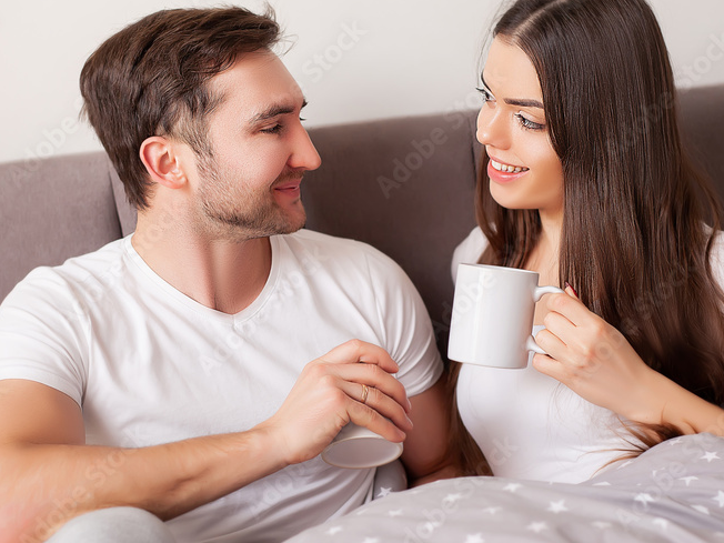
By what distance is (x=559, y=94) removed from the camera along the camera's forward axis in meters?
1.12

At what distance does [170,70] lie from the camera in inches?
46.9

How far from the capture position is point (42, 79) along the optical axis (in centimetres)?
143

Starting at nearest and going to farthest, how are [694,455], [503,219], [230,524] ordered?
1. [694,455]
2. [230,524]
3. [503,219]

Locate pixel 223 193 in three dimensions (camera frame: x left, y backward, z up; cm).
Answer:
(21, -120, 12)

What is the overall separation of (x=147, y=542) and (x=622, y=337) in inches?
25.5

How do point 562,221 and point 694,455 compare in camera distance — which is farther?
point 562,221

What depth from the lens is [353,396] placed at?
3.40 ft

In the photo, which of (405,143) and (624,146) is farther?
(405,143)

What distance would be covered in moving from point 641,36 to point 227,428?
0.83 metres

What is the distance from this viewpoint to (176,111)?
120 centimetres

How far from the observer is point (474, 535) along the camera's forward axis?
2.61ft

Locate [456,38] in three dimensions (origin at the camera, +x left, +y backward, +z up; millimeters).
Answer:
(-182, -1528, 446)

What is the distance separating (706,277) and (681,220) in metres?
0.10

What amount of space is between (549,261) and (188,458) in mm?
648

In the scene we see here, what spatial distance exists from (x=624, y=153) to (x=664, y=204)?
0.10 metres

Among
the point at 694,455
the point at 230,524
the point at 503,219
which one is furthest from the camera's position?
the point at 503,219

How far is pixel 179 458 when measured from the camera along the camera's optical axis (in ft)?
3.38

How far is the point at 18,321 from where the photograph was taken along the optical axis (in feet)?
3.68

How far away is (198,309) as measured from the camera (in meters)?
1.21

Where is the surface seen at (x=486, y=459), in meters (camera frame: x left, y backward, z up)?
(-0.21, -1.28, -0.31)

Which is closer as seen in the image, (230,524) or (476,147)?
(230,524)

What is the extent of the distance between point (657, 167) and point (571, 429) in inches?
16.2
